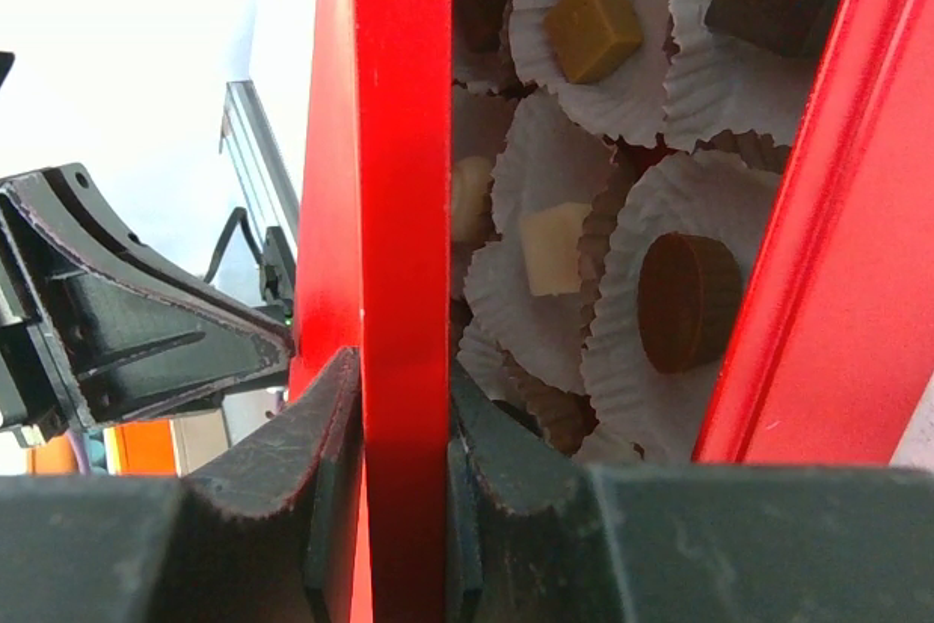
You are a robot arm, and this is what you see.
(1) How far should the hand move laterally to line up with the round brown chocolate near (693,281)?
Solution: Right: 8.2cm.
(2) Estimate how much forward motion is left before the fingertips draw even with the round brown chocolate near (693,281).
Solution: 3.5cm.
